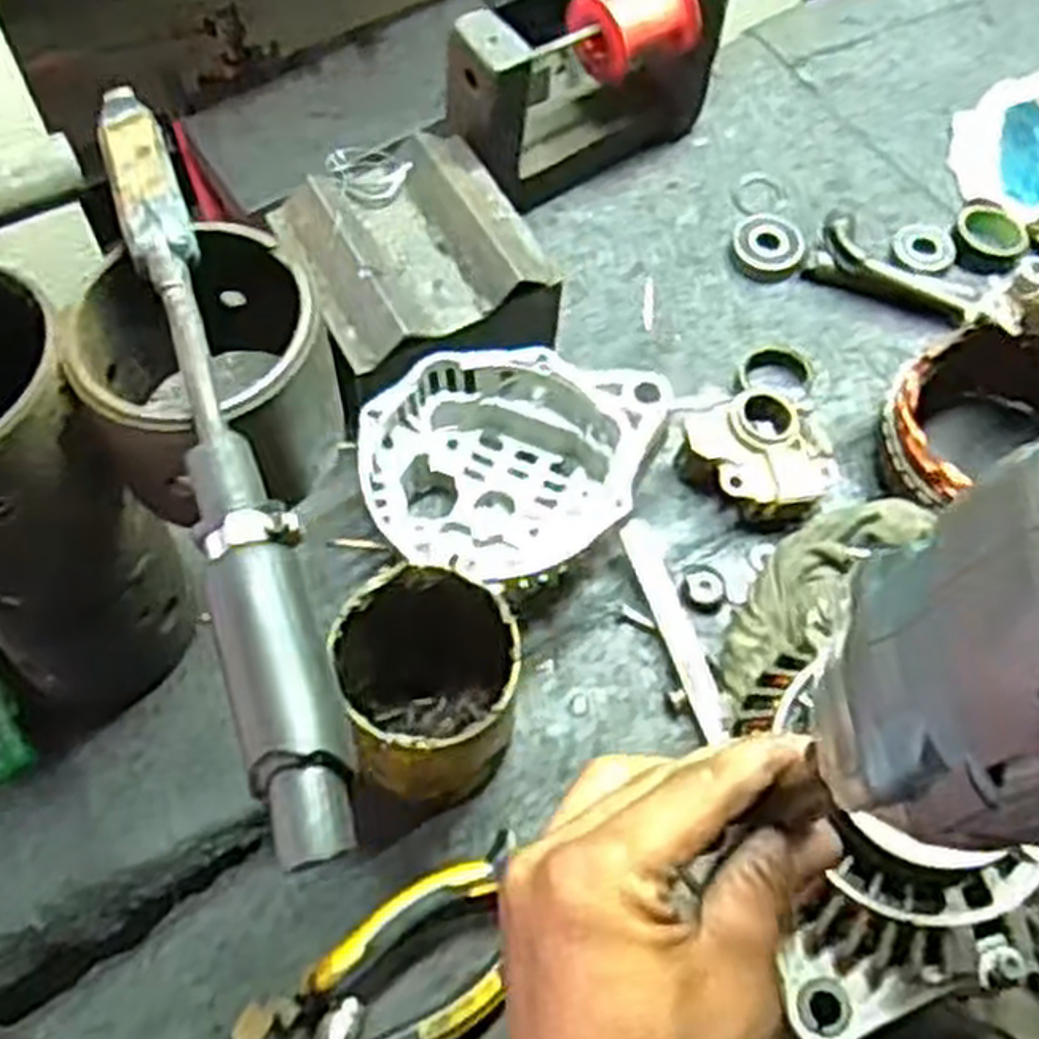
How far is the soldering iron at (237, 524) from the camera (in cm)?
36.0
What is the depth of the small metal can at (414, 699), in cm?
49.6
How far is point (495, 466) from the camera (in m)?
0.531
